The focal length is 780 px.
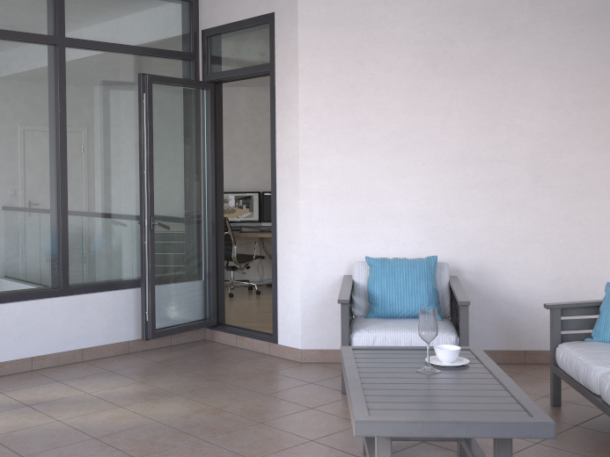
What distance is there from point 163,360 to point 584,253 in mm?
3151

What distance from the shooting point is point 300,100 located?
5.64 m

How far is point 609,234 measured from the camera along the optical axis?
5.68m

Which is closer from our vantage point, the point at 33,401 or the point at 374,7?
the point at 33,401

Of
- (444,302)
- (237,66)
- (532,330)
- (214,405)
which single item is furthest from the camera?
(237,66)

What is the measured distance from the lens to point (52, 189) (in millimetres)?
5599

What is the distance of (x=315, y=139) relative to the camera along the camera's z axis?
5657 mm

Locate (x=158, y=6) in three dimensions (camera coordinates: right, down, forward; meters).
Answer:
(-1.18, -1.79, 6.17)

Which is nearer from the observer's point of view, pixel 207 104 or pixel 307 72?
pixel 307 72

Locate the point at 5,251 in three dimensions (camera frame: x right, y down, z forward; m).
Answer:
(-2.10, 0.17, 5.38)

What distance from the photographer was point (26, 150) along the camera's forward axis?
545 cm

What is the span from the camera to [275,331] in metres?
5.95

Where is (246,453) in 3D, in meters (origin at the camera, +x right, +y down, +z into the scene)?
(-0.29, 1.10, 3.86)

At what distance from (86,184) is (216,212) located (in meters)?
1.17

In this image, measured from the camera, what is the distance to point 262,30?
5912 millimetres

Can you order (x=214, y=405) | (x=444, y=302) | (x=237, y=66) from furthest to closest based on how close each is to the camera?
(x=237, y=66), (x=444, y=302), (x=214, y=405)

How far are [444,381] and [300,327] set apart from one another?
2412 millimetres

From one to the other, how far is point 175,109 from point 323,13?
138cm

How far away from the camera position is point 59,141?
559 cm

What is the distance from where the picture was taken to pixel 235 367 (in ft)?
18.4

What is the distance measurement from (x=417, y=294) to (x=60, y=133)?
110 inches

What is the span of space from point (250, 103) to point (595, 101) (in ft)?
18.5

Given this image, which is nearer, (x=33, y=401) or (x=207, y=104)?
(x=33, y=401)
